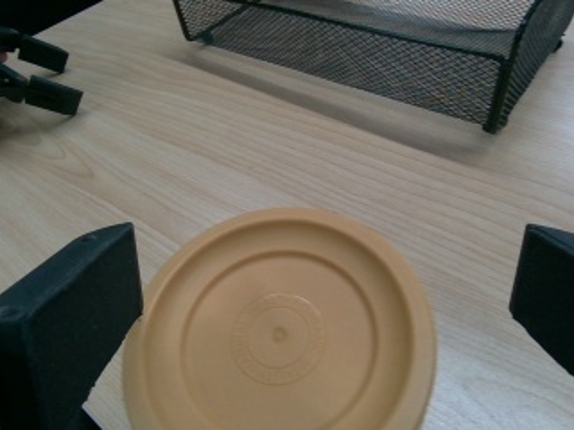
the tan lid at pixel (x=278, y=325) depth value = 0.107 metres
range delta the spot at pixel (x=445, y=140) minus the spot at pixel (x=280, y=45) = -0.045 metres
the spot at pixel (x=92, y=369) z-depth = 0.072 metres
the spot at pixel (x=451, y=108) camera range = 0.246 metres
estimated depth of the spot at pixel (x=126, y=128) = 0.323 metres
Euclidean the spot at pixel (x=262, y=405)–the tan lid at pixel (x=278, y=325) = 0.021 metres
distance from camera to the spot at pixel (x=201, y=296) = 0.115 metres
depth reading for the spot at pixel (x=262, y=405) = 0.095 metres
